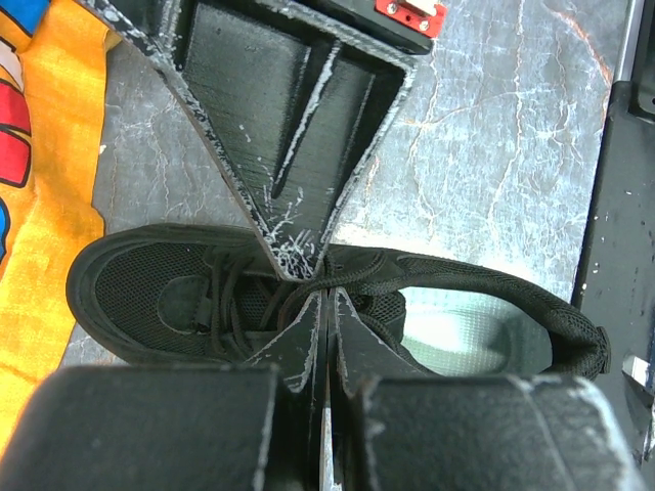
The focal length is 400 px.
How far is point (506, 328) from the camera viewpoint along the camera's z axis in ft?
0.74

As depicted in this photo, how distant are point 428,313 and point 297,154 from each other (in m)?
0.15

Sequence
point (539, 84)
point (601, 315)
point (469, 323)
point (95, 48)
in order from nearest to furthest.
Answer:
point (469, 323)
point (95, 48)
point (601, 315)
point (539, 84)

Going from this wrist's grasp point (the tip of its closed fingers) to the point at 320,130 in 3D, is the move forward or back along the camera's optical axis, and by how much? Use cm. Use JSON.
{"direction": "back", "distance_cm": 2.9}

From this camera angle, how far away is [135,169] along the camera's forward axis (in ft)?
0.90

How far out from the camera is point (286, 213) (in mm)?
129

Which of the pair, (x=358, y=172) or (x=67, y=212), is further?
(x=67, y=212)

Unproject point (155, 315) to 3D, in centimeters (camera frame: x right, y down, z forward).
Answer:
(-8.7, 3.4, 19.6)

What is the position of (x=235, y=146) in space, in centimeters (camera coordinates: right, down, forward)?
(-2.8, -2.9, 11.5)

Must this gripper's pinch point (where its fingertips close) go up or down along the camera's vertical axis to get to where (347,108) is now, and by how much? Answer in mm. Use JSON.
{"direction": "up", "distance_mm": 60}

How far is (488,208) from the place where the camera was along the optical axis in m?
0.29

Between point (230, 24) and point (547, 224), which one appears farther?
point (547, 224)

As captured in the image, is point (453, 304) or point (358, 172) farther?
point (453, 304)

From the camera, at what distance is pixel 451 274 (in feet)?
0.63

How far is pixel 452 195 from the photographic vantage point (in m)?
0.29

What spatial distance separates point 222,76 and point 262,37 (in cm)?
1.4

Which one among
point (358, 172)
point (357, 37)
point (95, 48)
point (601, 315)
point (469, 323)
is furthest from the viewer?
point (601, 315)

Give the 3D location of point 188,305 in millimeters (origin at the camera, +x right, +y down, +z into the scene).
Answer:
(-71, 29, 196)

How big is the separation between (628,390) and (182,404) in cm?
34.1

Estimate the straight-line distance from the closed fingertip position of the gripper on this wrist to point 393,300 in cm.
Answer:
3.7

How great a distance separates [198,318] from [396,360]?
13.5 centimetres

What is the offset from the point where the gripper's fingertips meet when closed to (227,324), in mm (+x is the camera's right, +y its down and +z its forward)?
(-49, 18, 41)

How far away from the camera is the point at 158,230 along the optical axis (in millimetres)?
208

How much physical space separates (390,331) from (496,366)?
0.288ft

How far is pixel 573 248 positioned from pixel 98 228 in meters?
0.34

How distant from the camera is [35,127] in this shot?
23.6 centimetres

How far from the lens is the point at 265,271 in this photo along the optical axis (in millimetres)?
183
